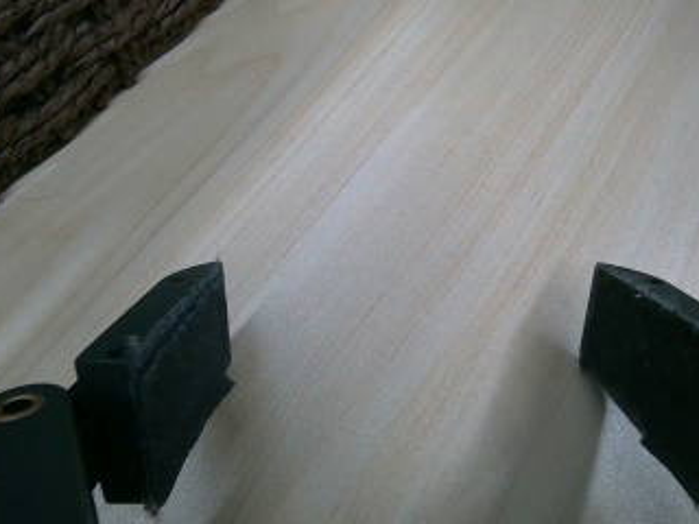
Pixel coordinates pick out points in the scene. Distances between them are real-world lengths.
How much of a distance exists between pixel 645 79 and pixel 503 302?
9.3 centimetres

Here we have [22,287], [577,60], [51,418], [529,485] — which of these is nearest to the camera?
[51,418]

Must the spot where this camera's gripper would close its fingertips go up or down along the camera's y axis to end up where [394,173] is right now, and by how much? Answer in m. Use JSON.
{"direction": "up", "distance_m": 0.031}

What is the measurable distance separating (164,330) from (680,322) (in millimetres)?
74

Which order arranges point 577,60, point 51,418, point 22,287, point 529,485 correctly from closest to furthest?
1. point 51,418
2. point 529,485
3. point 22,287
4. point 577,60

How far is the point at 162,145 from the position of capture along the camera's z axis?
13.4cm

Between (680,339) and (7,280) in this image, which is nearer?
(680,339)

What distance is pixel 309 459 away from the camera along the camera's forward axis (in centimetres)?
9.5

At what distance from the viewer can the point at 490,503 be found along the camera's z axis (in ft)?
0.295

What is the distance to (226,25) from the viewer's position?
0.158 metres

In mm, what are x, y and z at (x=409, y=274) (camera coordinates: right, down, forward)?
(15, 3, 114)

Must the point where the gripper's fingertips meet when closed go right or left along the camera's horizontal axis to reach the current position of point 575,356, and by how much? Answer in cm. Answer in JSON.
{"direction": "right", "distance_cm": 3.7}

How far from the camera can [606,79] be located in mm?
143

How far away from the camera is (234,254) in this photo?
0.117 m

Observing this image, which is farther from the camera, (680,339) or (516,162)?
(516,162)

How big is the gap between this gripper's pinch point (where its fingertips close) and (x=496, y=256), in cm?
2.5

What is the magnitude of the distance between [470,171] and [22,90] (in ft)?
0.373

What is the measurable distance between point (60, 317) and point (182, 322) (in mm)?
56

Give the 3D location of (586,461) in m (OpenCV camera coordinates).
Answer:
(0.047, 0.040, 0.093)

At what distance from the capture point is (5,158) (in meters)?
0.120

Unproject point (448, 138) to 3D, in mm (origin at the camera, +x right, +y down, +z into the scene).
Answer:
(28, -35, 134)

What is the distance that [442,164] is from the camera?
0.129 metres

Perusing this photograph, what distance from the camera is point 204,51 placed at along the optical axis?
15.2 cm

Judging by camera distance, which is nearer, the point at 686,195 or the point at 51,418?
the point at 51,418

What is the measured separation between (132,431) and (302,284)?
0.184 ft

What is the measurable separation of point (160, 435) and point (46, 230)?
81 mm

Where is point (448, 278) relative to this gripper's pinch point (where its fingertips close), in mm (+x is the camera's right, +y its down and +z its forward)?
(10, -4, 0)
